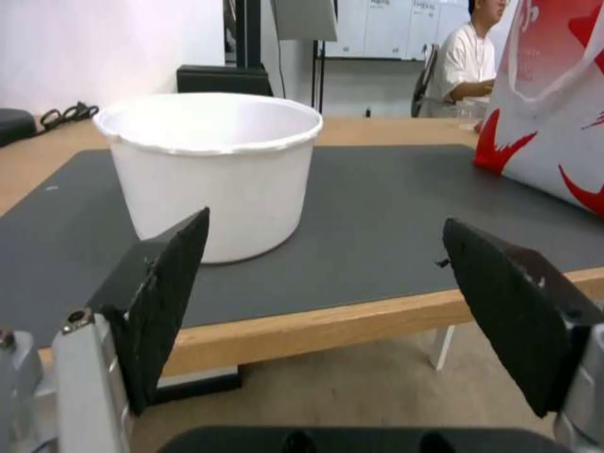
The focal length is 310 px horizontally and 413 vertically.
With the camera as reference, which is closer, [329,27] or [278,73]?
[329,27]

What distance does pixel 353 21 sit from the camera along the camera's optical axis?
2.80 m

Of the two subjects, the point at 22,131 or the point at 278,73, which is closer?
the point at 22,131

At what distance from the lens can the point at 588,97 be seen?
1.238ft

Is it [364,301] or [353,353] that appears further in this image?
[353,353]

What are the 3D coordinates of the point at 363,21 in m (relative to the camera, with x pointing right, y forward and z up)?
(0.591, 2.818, 1.438)

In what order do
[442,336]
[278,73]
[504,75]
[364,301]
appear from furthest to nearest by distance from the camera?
[278,73]
[442,336]
[504,75]
[364,301]

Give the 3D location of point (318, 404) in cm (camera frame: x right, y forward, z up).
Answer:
(6.7, 111.0, -48.4)

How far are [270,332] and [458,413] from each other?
1.14 m

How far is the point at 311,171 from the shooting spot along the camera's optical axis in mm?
517

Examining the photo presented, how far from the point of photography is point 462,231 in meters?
0.11

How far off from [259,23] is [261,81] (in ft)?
0.94

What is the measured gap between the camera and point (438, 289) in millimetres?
303

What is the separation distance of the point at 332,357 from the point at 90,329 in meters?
1.28

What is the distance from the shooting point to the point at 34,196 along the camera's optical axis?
38.9 cm

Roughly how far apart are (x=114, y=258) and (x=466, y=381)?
52.28 inches

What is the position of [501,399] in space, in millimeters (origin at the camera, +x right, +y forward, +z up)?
(781, 1169, -499)

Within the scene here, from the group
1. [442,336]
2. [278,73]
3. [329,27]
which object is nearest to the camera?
[442,336]

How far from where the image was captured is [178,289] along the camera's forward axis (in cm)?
10.4

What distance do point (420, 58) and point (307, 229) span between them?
10.563ft

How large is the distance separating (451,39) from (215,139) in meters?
2.24

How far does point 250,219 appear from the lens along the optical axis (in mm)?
293

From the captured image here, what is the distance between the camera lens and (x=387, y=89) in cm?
326.0
